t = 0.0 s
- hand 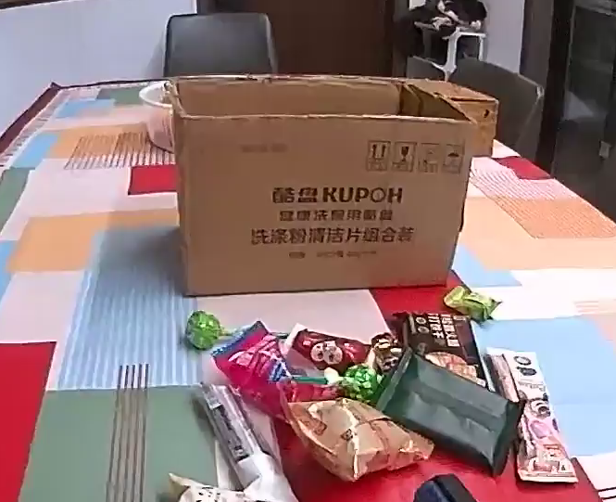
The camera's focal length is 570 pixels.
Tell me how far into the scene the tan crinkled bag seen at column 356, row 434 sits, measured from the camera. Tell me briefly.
273 mm, roughly.
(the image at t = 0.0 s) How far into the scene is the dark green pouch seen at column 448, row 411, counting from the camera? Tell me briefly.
Somewhere near 320 mm.
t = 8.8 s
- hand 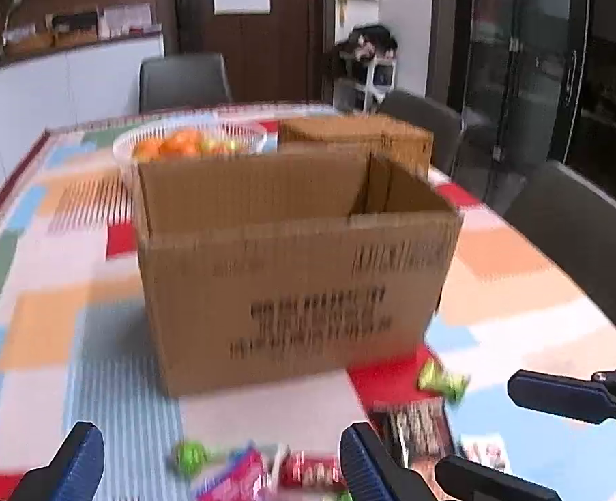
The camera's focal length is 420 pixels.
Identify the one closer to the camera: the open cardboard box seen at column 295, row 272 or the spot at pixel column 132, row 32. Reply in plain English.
Should be the open cardboard box seen at column 295, row 272.
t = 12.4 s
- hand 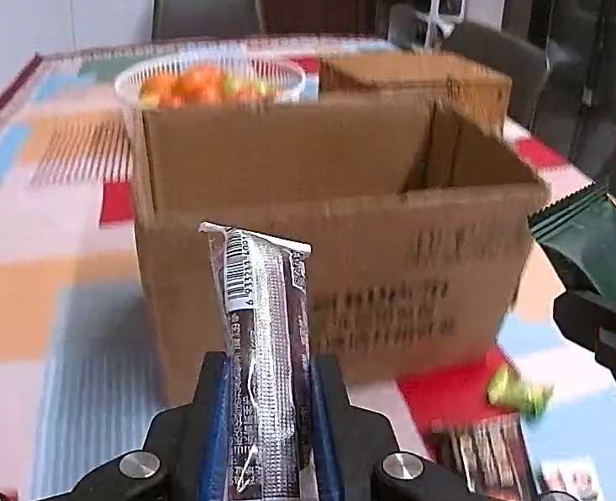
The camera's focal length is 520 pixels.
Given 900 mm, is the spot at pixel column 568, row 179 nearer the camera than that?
yes
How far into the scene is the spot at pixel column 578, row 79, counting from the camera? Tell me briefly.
Roughly 1647 mm from the viewpoint.
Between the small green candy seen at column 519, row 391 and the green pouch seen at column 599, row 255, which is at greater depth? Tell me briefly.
Probably the small green candy.
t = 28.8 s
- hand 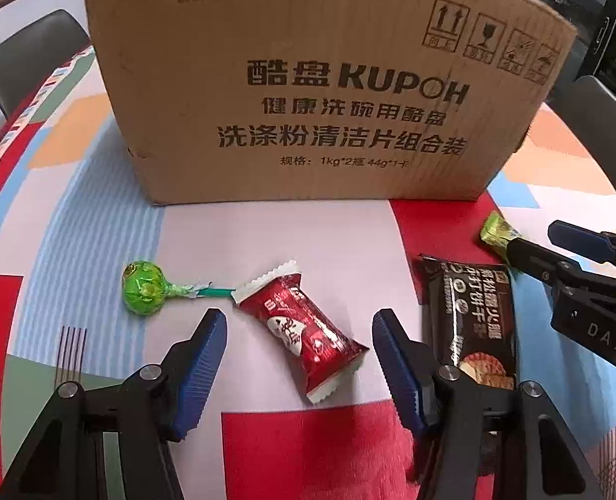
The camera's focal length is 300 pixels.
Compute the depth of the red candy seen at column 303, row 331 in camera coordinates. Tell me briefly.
Around 122 mm.
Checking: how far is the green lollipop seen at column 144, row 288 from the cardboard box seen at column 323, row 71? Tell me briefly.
I get 121 mm.
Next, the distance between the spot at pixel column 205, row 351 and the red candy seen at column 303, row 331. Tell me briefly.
I get 43 mm.
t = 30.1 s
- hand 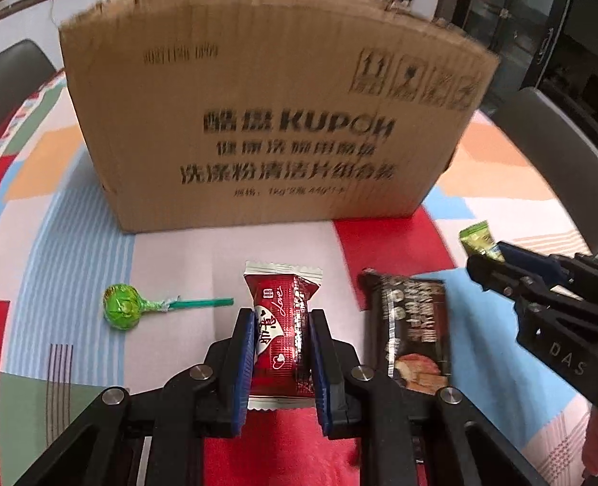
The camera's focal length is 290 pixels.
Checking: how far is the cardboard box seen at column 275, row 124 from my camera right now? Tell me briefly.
137 mm from the camera.
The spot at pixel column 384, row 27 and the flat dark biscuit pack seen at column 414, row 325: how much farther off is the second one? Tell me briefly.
Close to 58 mm.
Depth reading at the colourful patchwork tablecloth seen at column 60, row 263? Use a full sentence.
The camera is 159 mm from the colourful patchwork tablecloth seen at column 60, row 263.
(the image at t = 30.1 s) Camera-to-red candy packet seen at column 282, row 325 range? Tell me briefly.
It's 109 mm away.
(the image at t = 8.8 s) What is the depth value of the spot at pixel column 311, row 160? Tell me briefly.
387 mm from the camera.
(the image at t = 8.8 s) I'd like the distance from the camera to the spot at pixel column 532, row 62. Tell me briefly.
Maybe 1394 mm.
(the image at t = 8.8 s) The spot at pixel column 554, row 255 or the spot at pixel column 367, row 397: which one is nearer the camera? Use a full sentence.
The spot at pixel column 367, row 397 is closer to the camera.
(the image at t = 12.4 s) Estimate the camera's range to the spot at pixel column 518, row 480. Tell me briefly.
262 mm.
